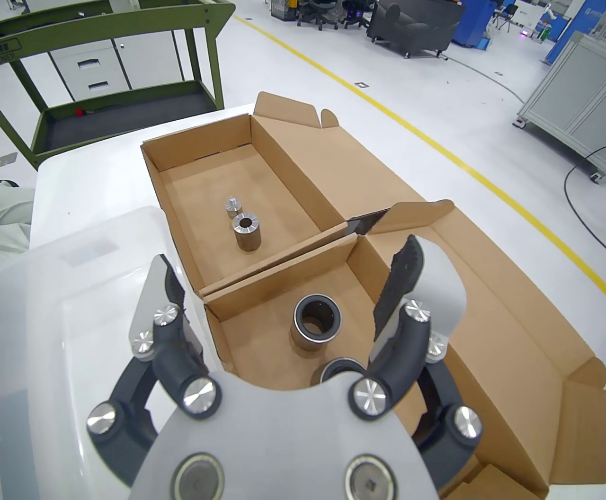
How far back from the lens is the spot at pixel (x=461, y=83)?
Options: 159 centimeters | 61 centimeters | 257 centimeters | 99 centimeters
257 centimeters
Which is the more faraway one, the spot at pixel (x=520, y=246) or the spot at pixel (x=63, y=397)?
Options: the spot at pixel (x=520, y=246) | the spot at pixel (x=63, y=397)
the spot at pixel (x=520, y=246)
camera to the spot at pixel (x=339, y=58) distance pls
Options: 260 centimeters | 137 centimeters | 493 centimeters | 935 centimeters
260 centimeters
